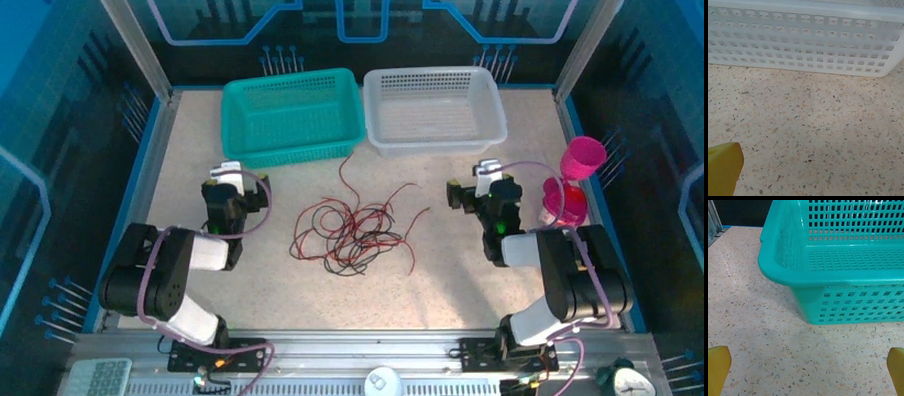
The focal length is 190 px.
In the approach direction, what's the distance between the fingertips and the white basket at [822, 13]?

Along the tool axis, the white basket at [822, 13] sits beyond the tool tip by 64 mm.

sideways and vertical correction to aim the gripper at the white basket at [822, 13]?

The horizontal and vertical correction to target the white basket at [822, 13] is 8 mm to the left and 58 mm up.

